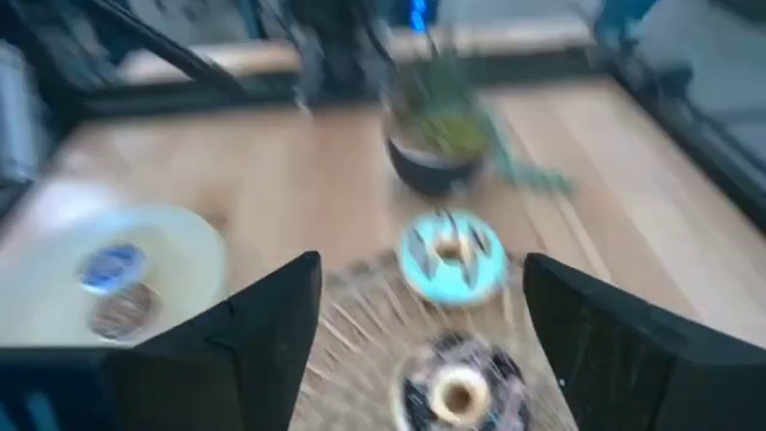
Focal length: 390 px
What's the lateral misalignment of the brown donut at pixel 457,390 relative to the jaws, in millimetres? Right 36 millimetres
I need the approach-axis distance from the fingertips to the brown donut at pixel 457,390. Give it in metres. About 0.083 metres
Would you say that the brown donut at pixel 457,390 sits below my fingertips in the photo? Yes
